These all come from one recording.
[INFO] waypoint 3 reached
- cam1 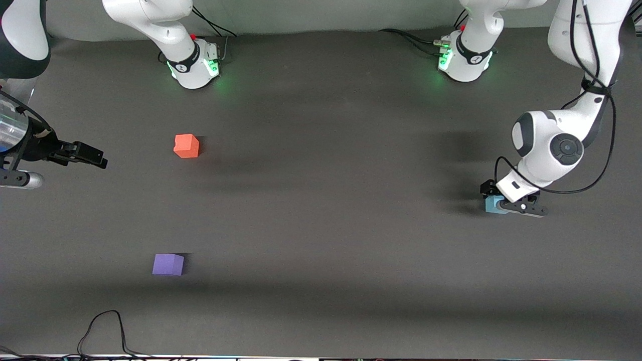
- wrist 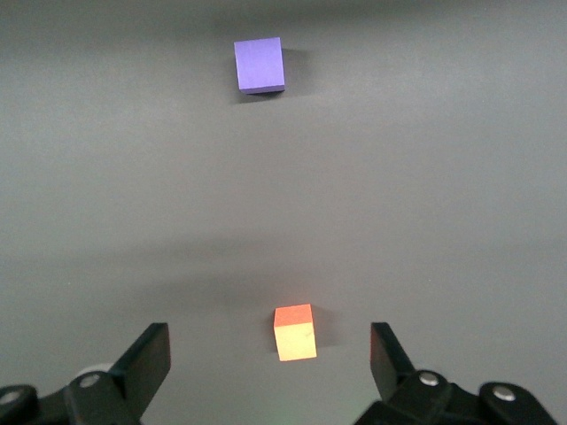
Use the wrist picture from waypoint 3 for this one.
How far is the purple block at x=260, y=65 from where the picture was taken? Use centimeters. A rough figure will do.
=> 46 cm
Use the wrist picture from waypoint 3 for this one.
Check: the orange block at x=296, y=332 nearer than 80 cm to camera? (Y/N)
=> Y
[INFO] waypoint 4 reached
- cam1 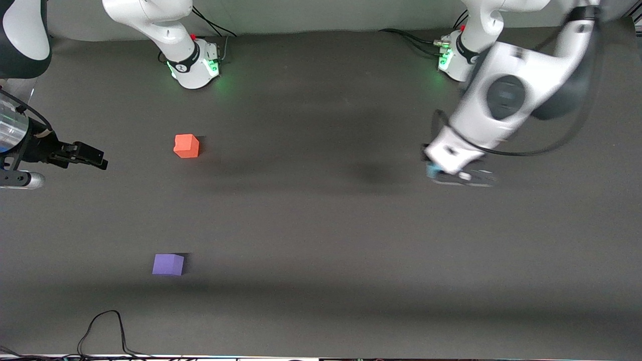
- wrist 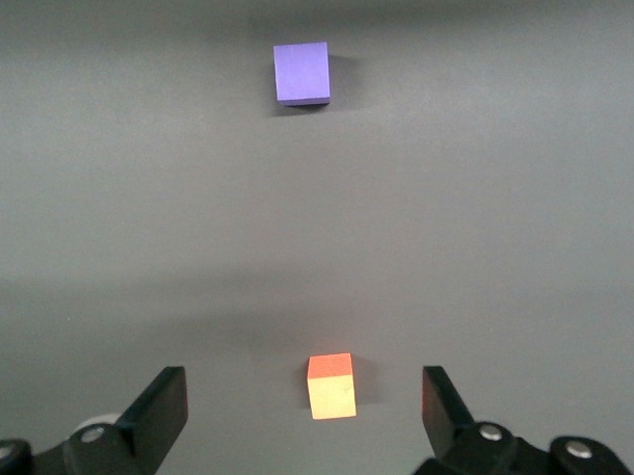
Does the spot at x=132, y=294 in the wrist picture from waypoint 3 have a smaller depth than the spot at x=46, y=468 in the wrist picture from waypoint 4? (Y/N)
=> N
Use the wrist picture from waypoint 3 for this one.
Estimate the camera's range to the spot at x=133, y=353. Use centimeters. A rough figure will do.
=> 12 cm
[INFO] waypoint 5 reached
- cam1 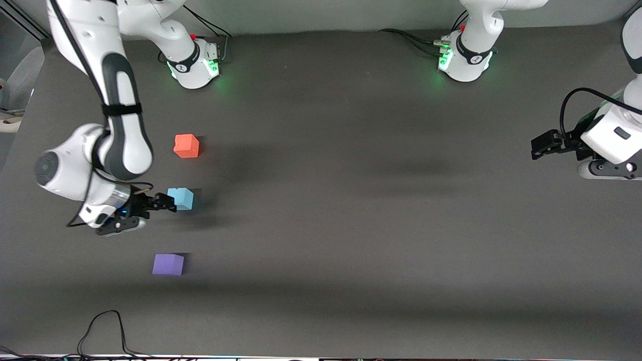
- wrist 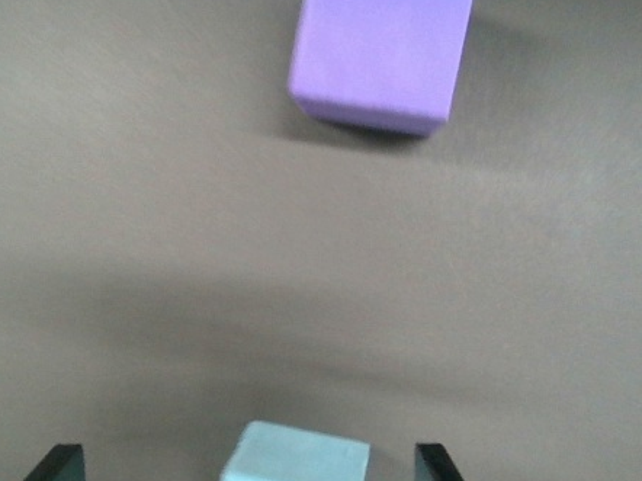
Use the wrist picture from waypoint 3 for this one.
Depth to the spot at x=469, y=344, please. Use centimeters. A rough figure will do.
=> 60 cm
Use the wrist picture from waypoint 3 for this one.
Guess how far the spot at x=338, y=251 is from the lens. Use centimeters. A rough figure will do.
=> 57 cm
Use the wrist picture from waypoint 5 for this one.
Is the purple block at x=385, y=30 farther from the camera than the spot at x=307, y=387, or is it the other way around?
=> the spot at x=307, y=387
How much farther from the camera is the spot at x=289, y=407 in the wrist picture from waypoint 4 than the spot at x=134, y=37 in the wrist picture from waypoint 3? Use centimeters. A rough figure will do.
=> 11 cm
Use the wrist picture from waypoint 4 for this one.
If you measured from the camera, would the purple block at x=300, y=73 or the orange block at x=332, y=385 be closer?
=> the purple block
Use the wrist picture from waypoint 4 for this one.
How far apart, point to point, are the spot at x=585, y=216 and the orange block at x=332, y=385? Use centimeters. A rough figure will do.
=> 41 cm
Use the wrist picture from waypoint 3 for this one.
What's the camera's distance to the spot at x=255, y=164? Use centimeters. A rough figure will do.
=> 54 cm
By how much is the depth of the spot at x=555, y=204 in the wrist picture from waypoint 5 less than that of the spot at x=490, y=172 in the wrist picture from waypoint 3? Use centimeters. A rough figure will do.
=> 26 cm
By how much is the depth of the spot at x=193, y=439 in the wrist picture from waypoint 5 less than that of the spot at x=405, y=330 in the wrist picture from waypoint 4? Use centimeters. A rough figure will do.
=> 29 cm
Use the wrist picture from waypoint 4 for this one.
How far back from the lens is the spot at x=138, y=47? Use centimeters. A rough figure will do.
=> 52 cm
